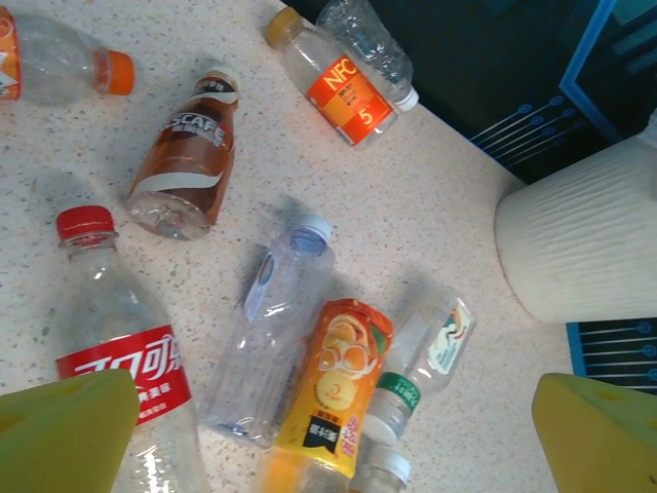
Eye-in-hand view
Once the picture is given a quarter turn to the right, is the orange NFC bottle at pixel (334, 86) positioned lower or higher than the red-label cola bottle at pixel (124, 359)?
lower
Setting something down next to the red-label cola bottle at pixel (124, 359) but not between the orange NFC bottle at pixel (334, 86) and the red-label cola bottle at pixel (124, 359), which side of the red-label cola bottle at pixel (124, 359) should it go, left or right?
left
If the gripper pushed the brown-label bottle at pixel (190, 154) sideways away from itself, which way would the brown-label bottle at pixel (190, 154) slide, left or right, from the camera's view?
left
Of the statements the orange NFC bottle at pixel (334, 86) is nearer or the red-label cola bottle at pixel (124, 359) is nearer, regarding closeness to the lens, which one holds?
the red-label cola bottle is nearer
